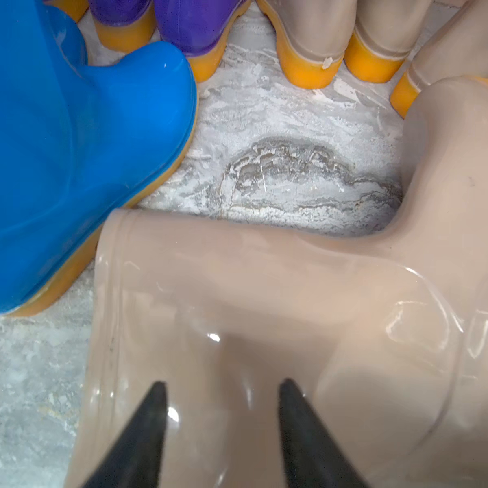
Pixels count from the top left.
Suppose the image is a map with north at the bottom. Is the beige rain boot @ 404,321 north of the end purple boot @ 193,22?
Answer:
yes
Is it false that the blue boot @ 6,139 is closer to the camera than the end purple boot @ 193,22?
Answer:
no
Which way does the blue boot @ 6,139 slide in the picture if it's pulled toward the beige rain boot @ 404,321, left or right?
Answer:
right
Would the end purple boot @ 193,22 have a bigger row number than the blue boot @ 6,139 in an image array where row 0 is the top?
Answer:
no
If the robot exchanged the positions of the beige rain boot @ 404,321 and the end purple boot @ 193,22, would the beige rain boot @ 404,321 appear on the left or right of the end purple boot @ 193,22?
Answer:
left
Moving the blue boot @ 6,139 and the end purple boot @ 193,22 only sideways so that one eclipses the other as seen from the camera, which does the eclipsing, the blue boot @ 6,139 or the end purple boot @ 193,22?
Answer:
the blue boot
